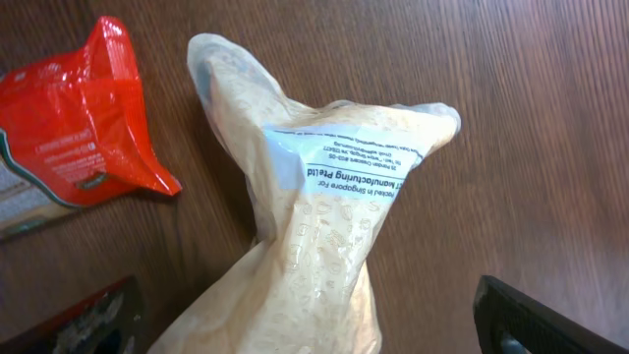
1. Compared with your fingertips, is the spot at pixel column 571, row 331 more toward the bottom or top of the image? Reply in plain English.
The spot at pixel column 571, row 331 is nearer the bottom of the image than the fingertips.
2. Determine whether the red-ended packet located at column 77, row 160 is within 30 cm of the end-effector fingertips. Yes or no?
Yes.
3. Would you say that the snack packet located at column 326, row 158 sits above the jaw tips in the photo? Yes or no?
Yes.
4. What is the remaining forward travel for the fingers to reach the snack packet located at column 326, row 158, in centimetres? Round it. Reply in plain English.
The fingertips would draw even with the snack packet located at column 326, row 158 after a forward move of 4 cm.
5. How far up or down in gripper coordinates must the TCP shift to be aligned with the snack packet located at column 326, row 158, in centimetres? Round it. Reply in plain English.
The up/down move of the end effector in its own frame that lines it up with the snack packet located at column 326, row 158 is 3 cm up.
